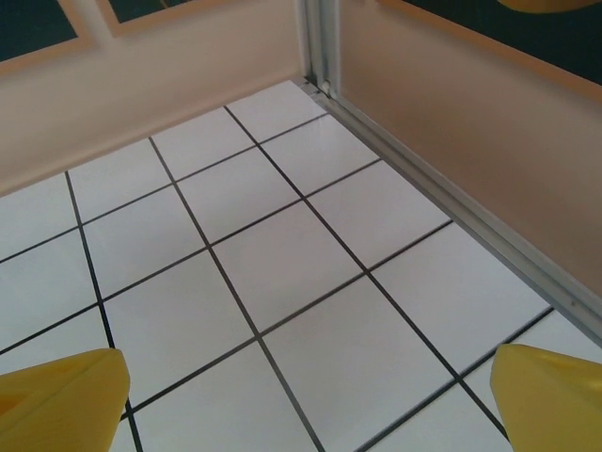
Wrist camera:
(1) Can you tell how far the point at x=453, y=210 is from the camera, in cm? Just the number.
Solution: 34.1
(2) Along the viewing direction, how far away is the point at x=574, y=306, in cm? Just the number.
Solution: 26.9
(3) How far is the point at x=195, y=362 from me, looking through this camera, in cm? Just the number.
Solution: 26.8
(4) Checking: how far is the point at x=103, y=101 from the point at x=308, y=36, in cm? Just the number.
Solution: 26.9
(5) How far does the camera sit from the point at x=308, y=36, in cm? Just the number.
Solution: 49.2
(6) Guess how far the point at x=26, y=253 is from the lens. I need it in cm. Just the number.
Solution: 34.9
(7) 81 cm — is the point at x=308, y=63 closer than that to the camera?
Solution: Yep.
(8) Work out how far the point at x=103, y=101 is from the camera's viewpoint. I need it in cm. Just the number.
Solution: 42.5
